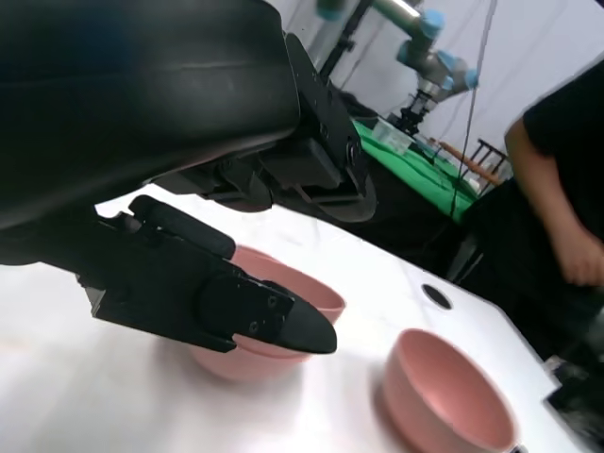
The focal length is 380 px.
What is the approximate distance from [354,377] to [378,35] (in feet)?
6.344

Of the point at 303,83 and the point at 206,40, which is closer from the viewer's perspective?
the point at 206,40

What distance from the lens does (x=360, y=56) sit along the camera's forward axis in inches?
76.40

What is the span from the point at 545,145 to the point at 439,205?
29.1cm

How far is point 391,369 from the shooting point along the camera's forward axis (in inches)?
12.68

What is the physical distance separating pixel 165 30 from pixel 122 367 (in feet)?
0.770

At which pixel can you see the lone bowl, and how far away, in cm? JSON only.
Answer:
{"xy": [444, 397], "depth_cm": 37.2}

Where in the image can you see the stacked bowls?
(317, 298)

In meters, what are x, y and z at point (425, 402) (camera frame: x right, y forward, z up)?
(0.089, 0.280, -0.133)

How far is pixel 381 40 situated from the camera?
190.4cm

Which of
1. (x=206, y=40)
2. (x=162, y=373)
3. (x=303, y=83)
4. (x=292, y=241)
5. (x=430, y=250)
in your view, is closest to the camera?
(x=206, y=40)

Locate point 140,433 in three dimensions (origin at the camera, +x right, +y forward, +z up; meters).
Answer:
(-0.096, 0.212, -0.119)

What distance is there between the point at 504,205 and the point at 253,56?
0.971 metres

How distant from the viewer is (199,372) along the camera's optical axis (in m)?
0.268

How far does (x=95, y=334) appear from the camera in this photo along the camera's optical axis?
249mm

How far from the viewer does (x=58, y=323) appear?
9.47 inches

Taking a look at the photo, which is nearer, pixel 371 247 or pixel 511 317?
pixel 371 247

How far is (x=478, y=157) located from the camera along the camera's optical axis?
1386 millimetres

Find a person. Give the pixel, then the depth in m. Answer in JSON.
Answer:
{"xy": [562, 179], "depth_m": 0.795}

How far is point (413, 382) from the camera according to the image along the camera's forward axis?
29.1 cm
